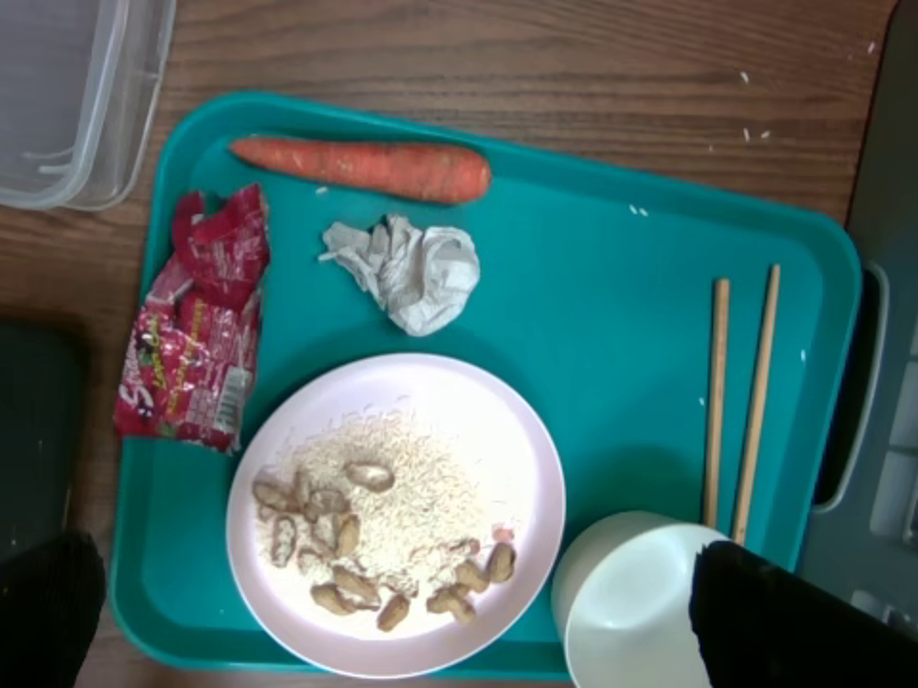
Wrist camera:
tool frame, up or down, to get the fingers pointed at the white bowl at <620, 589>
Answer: down
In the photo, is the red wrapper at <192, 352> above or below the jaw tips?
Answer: above
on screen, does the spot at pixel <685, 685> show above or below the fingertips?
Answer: below
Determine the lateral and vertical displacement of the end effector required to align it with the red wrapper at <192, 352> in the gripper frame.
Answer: left 10.0cm / down 6.4cm
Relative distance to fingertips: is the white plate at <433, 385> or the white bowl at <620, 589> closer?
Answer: the white plate
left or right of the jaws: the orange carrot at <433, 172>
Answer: right
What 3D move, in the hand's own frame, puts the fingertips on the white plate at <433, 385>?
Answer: right 1.9cm / down 9.6cm / forward 22.3cm
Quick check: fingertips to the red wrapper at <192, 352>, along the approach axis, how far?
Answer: 19.8cm
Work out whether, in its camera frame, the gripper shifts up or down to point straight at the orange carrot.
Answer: up
